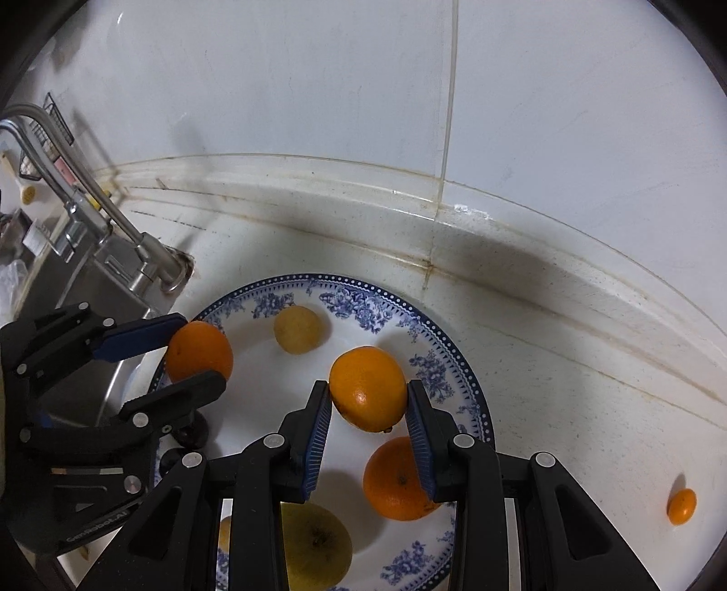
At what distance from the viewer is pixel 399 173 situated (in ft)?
0.48

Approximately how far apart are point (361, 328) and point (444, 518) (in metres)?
0.11

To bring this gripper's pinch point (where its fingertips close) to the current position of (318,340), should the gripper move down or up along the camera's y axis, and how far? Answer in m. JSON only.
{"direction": "up", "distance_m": 0.021}

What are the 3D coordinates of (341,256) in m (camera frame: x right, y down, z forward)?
(-0.018, -0.040, 0.196)

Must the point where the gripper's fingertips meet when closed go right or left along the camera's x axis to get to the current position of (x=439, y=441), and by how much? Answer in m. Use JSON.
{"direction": "right", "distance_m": 0.021}

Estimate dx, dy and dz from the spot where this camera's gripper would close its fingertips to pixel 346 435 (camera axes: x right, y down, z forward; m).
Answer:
(-0.012, 0.028, 0.009)

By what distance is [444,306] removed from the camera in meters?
0.17

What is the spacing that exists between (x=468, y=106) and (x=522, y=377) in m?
0.15

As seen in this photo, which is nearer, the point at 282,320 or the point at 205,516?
the point at 205,516

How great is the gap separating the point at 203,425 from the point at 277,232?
15.5cm

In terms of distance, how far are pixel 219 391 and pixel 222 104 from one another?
0.597 ft

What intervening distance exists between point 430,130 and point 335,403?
5.26 inches

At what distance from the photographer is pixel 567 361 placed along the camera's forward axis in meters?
0.15

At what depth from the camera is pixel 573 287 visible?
13.5 centimetres

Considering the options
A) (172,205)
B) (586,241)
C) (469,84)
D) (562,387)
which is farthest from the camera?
(172,205)

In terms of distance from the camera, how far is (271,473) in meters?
0.07

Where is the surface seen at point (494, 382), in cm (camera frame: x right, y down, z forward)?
(7.4, 4.1, 14.8)

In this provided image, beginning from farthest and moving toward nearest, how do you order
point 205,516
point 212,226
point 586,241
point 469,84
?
point 212,226 → point 586,241 → point 469,84 → point 205,516

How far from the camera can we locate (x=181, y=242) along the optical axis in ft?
0.75

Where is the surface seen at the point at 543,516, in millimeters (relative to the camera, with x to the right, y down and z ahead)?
(43, 49, 44)

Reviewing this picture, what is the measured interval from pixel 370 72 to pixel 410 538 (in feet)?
0.74

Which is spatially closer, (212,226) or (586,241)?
(586,241)

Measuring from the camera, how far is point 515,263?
0.15 metres

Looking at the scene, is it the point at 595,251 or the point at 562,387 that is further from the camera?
the point at 562,387

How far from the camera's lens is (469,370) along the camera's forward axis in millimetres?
139

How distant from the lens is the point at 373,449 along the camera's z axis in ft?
0.44

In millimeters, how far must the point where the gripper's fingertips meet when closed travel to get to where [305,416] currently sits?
43
